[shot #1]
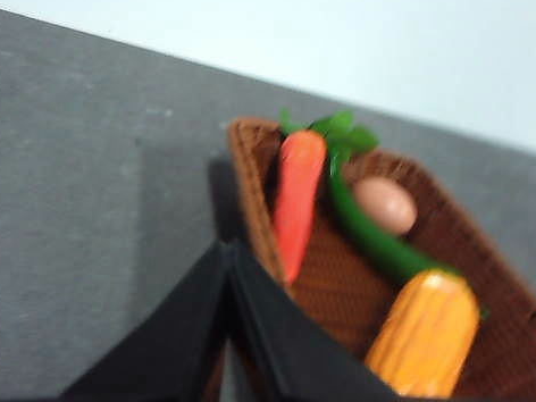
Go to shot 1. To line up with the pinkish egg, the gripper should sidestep right.
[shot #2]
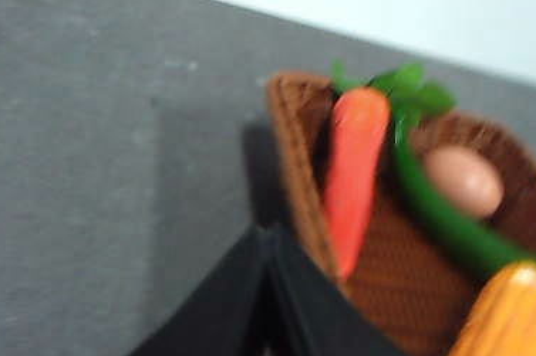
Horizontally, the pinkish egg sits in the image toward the right.
